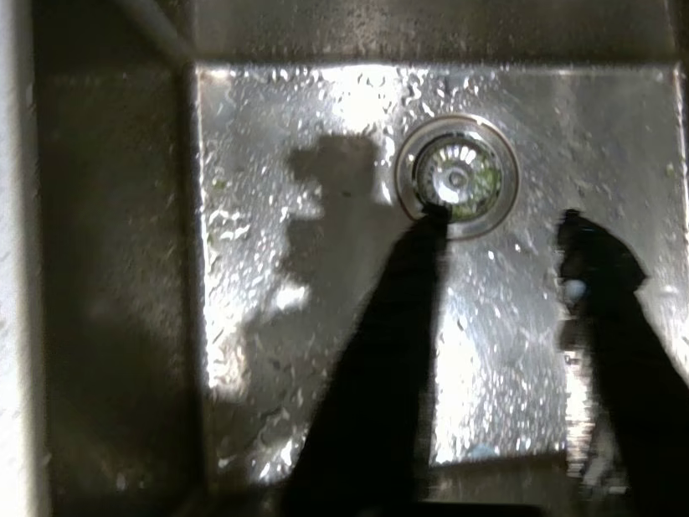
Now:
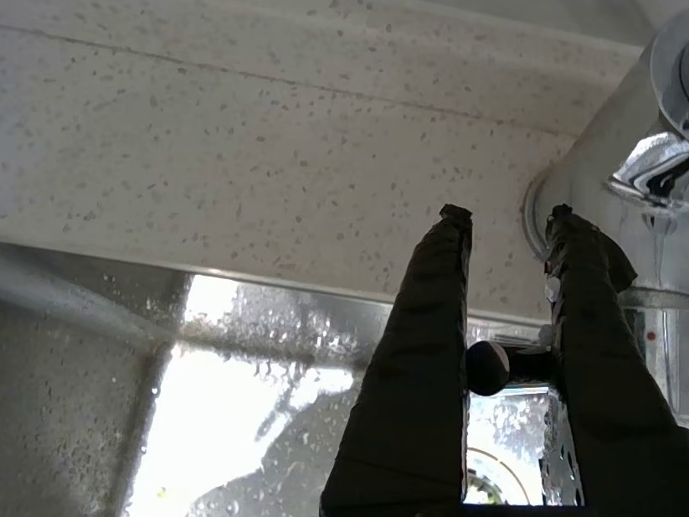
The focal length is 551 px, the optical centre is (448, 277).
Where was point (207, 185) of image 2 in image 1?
out of view
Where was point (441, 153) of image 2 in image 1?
out of view
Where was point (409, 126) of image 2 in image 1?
out of view
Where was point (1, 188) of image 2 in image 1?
out of view
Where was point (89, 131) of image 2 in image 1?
out of view
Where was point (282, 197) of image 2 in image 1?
out of view
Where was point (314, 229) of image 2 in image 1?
out of view
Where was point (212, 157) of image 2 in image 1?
out of view
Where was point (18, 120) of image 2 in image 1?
out of view
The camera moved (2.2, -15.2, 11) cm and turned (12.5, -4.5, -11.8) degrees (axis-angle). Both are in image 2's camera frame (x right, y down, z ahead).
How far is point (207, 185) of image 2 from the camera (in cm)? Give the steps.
Match in image 1: out of view, so can't triangulate
Estimated depth ≈ 23.5 cm
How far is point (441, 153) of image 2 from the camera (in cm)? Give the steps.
Match in image 1: out of view, so can't triangulate
Estimated depth ≈ 25.5 cm
